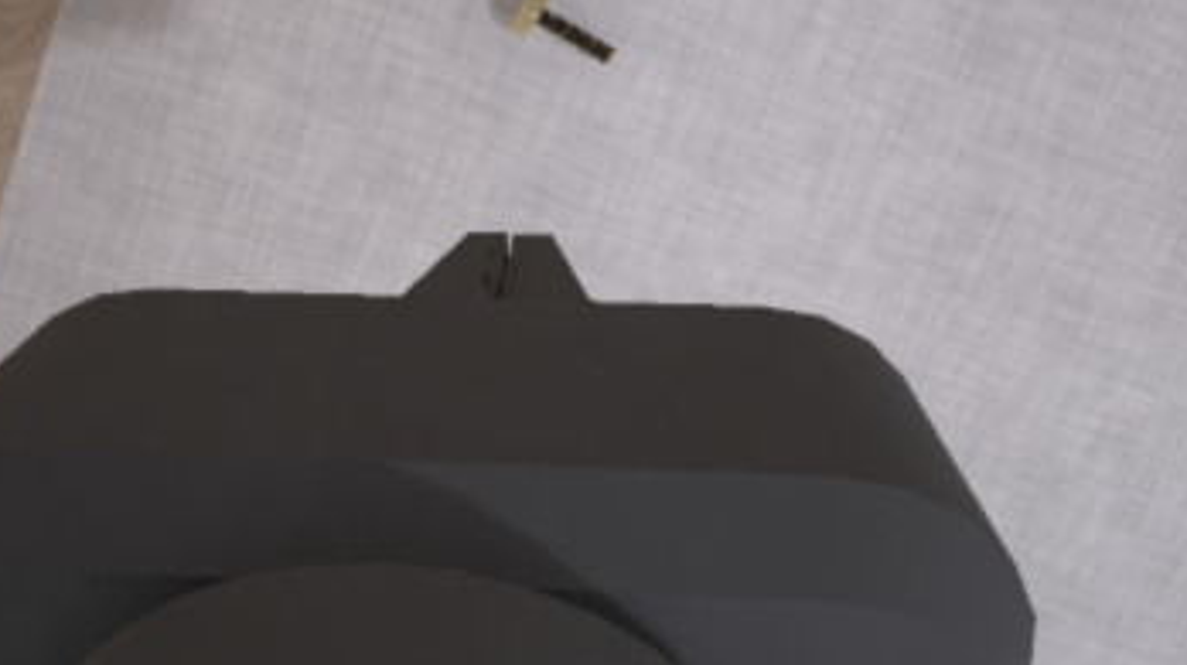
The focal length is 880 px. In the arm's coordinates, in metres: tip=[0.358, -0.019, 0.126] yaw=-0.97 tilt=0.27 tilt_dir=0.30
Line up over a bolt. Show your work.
Bolt: at (557, 25)
Going straight down, the gripper lands at: (507, 151)
Error right in the picture: about 0.017 m
Error up in the picture: about 0.046 m
Picture right, in the arm's axes = (cos(yaw), sin(yaw)) = (cos(-0.97), sin(-0.97)) = (0.565, -0.825)
Picture up, in the arm's axes = (-sin(yaw), cos(yaw)) = (0.825, 0.565)
Move = error right * picture right + error up * picture up = 0.017 * (0.565, -0.825) + 0.046 * (0.825, 0.565) = (0.048, 0.012) m
Goal = tip + move = (0.358, -0.019) + (0.048, 0.012) = (0.406, -0.007) m
Length of the move = sqrt(0.048^2 + 0.012^2) = 0.049 m
Lined up to begin with (within 0.02 m)? 0.049 >= 0.02, so no
